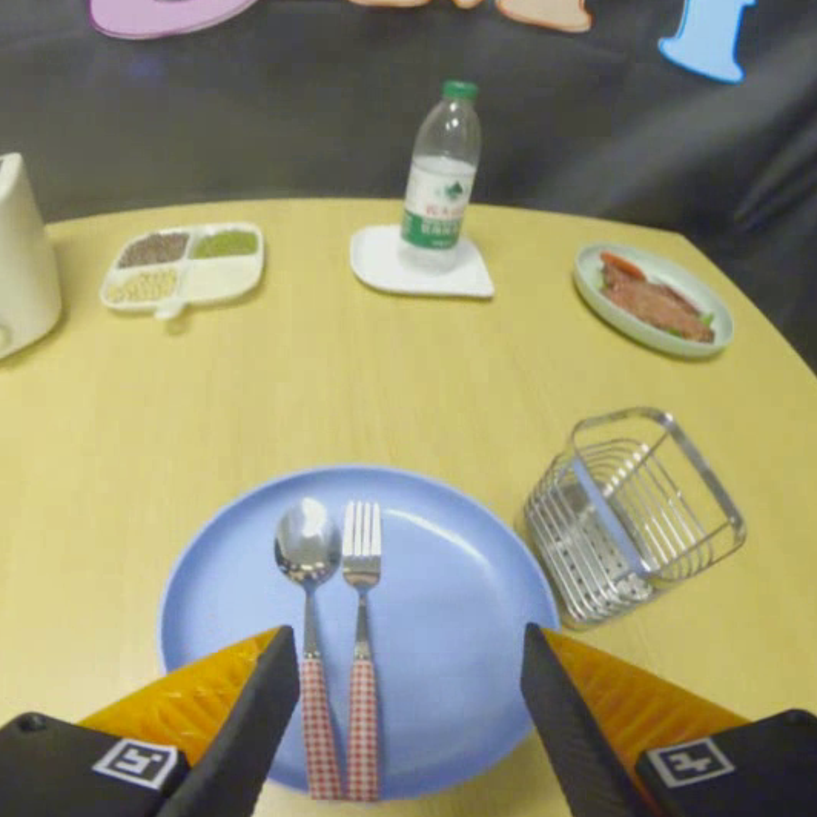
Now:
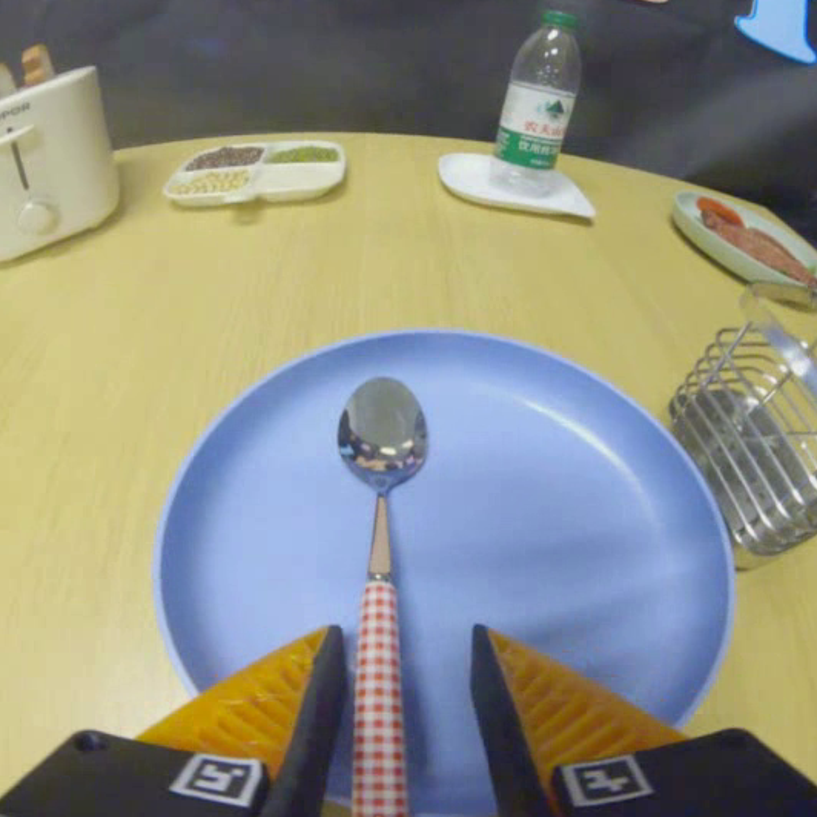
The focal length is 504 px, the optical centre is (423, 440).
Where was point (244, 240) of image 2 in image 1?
[178, 351]
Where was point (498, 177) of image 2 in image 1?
[405, 256]
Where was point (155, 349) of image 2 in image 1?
[120, 473]
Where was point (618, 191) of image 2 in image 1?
[525, 249]
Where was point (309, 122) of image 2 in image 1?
[233, 187]
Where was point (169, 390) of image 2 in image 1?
[138, 513]
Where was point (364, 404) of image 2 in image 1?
[285, 527]
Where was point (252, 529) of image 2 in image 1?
[218, 626]
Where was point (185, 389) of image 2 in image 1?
[150, 511]
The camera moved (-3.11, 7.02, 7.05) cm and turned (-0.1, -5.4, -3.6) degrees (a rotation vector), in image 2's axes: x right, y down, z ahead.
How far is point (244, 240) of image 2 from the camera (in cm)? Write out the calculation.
In image 1: (178, 351)
Lens distortion: too large to triangulate
Estimated depth ≈ 32.5 cm
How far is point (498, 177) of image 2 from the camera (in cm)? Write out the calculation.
In image 1: (405, 256)
Lens distortion: too large to triangulate
Estimated depth ≈ 41.6 cm
